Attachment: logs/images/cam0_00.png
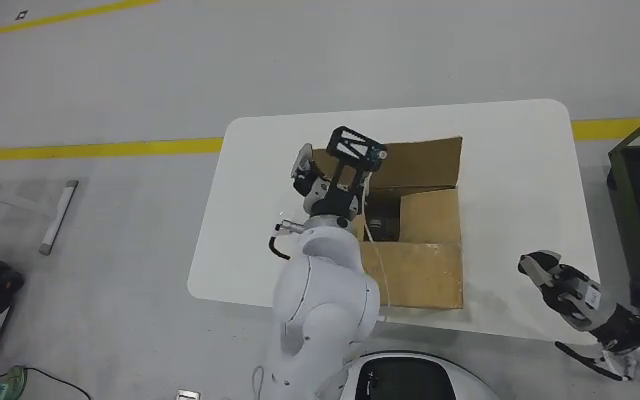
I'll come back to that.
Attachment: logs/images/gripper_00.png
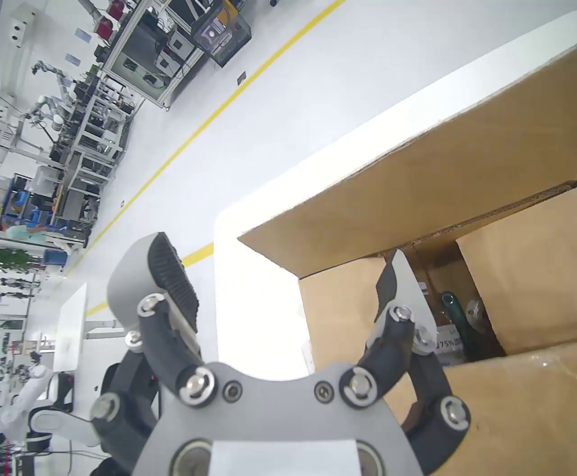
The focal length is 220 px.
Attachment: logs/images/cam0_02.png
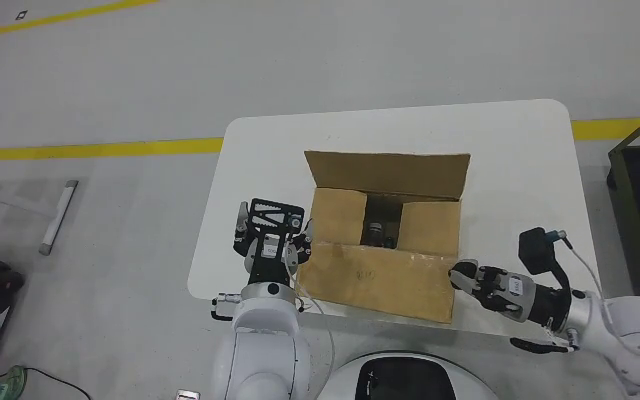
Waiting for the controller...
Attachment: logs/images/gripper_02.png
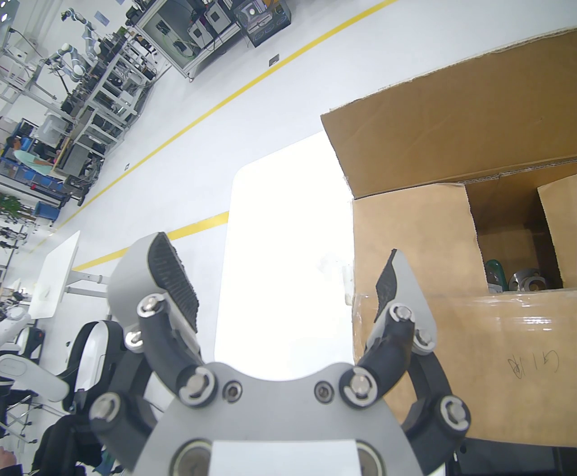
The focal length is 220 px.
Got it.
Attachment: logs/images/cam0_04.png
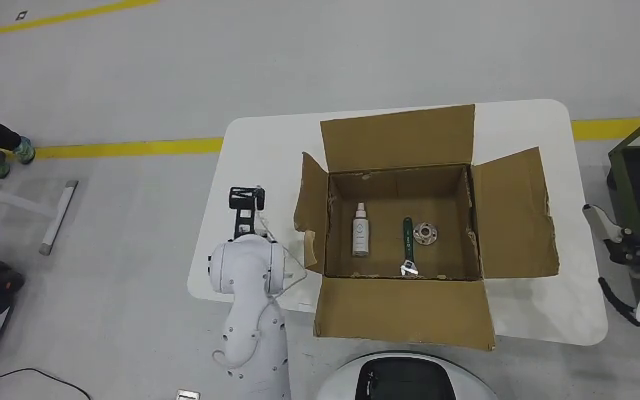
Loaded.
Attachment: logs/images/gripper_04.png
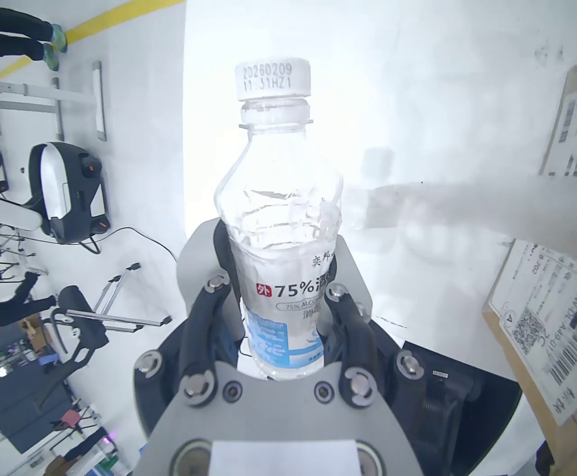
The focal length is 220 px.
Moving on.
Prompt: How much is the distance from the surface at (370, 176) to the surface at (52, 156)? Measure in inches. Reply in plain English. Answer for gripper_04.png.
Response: Approximately 76.9 in.

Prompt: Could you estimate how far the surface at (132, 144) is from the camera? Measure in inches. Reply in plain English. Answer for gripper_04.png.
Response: About 51.0 in.

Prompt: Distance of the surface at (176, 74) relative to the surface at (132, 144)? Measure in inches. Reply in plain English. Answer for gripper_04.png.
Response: It's about 20.9 in.

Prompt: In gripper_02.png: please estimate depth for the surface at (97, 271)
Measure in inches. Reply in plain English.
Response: It's 104.3 in away.

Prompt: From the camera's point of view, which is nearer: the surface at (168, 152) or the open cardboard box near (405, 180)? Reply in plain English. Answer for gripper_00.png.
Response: The nearer one is the open cardboard box near (405, 180).

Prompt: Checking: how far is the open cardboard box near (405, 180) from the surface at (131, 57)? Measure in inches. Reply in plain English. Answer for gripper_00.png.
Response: Just about 148.5 in.

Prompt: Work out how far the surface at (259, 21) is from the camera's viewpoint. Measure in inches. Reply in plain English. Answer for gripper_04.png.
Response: I'd say 9.4 in.

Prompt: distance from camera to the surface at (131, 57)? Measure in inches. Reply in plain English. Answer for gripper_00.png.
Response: It's about 98.1 in away.

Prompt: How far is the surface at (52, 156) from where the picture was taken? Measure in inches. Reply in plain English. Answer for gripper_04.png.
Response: Estimated at 50.4 in.

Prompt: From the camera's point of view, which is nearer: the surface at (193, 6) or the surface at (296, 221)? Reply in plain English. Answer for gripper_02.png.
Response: That would be the surface at (296, 221).

